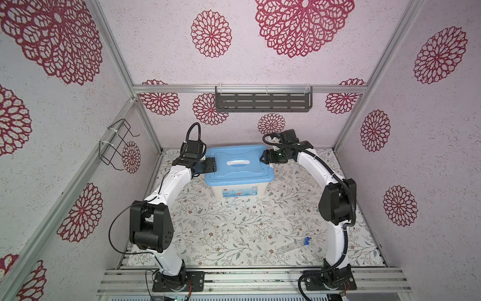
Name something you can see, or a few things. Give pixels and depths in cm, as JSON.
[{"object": "white plastic storage bin", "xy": [253, 190], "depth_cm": 94.6}]
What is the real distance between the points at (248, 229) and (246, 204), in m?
0.14
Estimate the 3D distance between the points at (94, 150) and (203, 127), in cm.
58.1
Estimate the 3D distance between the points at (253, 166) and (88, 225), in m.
0.71
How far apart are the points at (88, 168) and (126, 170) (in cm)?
28.1
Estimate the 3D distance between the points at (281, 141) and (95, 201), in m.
0.79
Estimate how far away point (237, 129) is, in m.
1.17
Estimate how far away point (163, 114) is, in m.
1.08
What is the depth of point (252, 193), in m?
0.98
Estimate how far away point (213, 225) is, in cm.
91.0
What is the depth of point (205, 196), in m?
1.02
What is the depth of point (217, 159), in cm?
94.6
